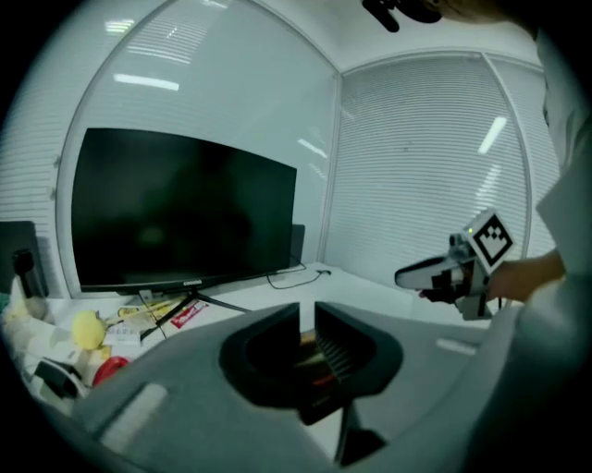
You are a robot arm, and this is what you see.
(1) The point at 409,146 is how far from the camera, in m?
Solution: 0.523 m
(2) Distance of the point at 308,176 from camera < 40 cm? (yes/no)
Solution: No
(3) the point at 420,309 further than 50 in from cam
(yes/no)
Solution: No
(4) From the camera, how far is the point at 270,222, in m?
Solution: 0.398 m
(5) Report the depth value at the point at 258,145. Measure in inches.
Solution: 18.9 in
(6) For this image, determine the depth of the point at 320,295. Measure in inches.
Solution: 19.3 in
